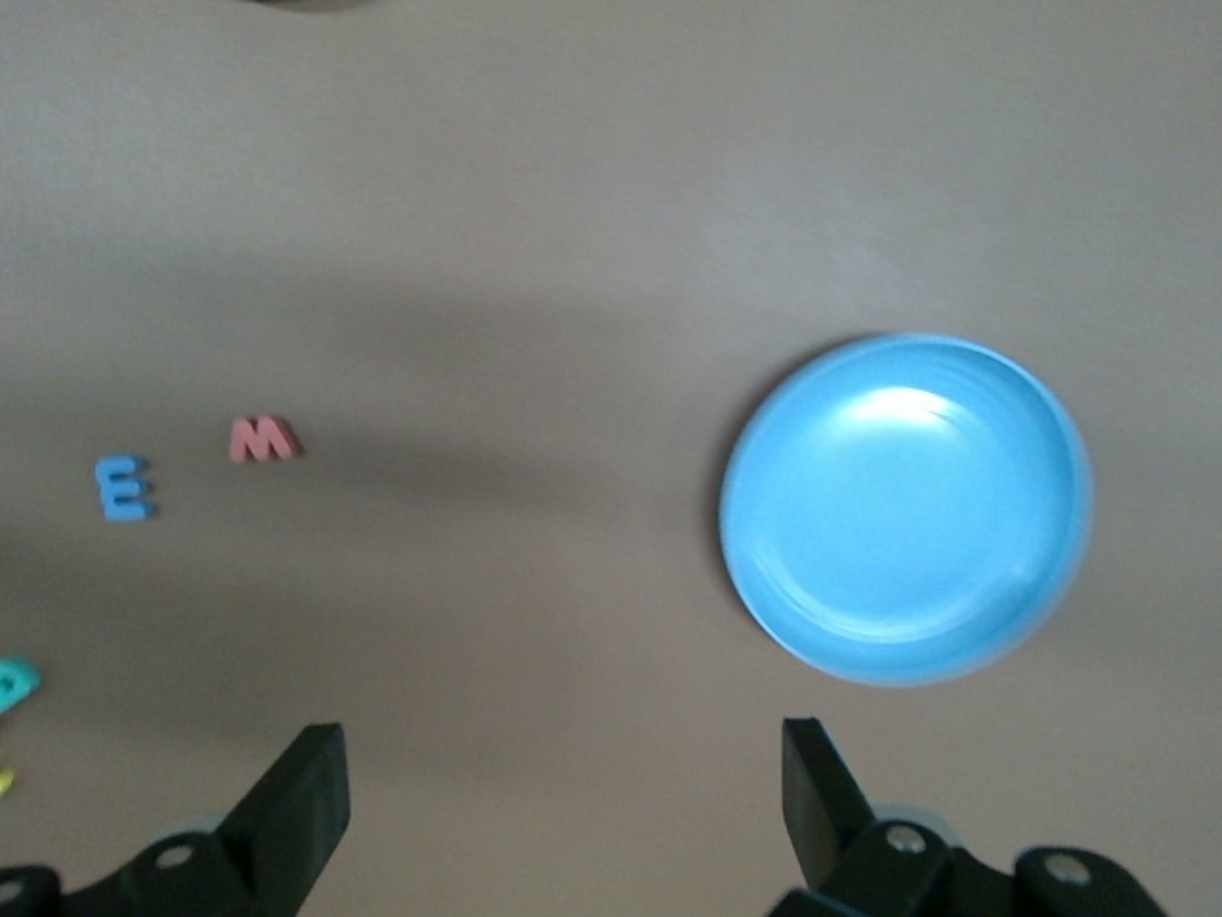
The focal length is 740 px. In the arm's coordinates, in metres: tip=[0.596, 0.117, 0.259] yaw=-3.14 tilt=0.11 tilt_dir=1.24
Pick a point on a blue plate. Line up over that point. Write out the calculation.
Blue plate: at (905, 495)
Spot straight below the gripper: (607, 467)
Gap right in the image ≈ 0.168 m
Gap up in the image ≈ -0.017 m
Image right, in the arm's axes = (cos(yaw), sin(yaw)) = (cos(-3.14), sin(-3.14)) = (-1.000, -0.002)
Image up, in the arm's axes = (-sin(yaw), cos(yaw)) = (0.002, -1.000)
Move = gap right × image right + gap up × image up = 0.168 × (-1.000, -0.002) + (-0.017) × (0.002, -1.000) = (-0.168, 0.017) m
Goal = tip + move = (0.596, 0.117) + (-0.168, 0.017) = (0.428, 0.134) m
Length of the move = √((-0.168)² + 0.017²) = 0.169 m
Already lined up (within 0.02 m)? 0.169 ≥ 0.02, so no
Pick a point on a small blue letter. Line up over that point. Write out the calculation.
Small blue letter: at (117, 472)
Spot straight below the gripper: (607, 467)
Gap right in the image ≈ -0.283 m
Gap up in the image ≈ -0.002 m
Image right, in the arm's axes = (cos(yaw), sin(yaw)) = (cos(-3.14), sin(-3.14)) = (-1.000, -0.002)
Image up, in the arm's axes = (-sin(yaw), cos(yaw)) = (0.002, -1.000)
Move = gap right × image right + gap up × image up = -0.283 × (-1.000, -0.002) + (-0.002) × (0.002, -1.000) = (0.283, 0.003) m
Goal = tip + move = (0.596, 0.117) + (0.283, 0.003) = (0.879, 0.120) m
Length of the move = √(0.283² + 0.003²) = 0.283 m
Already lined up (within 0.02 m)? 0.283 ≥ 0.02, so no
